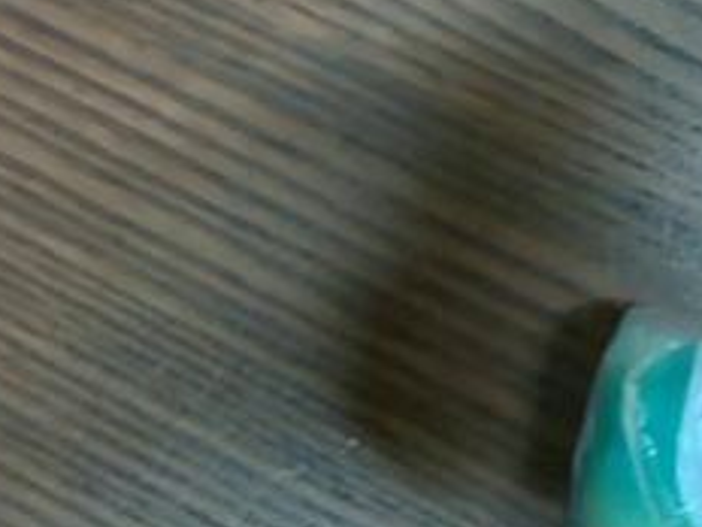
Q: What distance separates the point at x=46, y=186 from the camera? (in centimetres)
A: 14
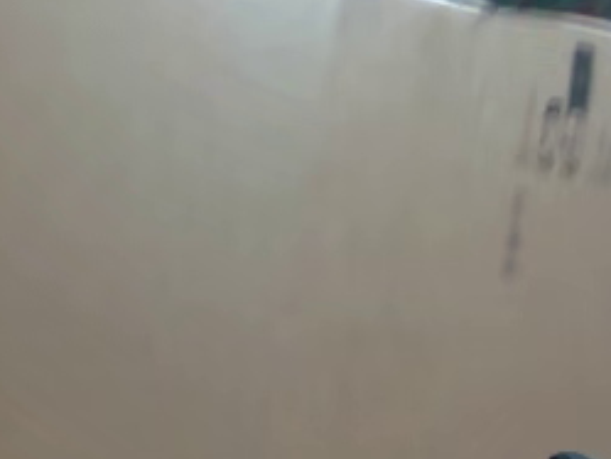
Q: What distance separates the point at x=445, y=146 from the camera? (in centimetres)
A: 74
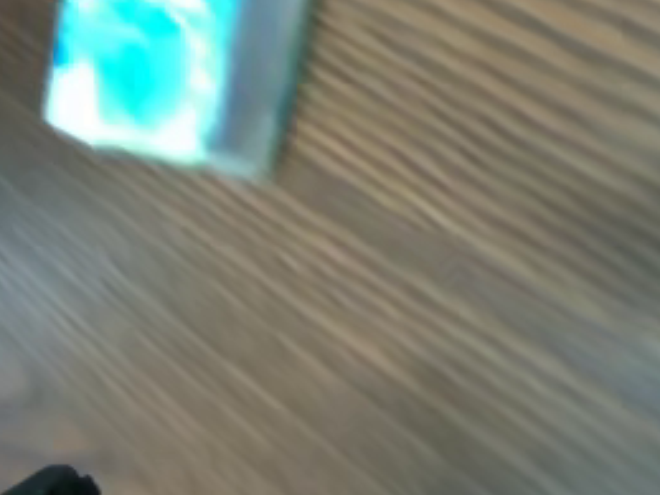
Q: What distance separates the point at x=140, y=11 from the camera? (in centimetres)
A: 17
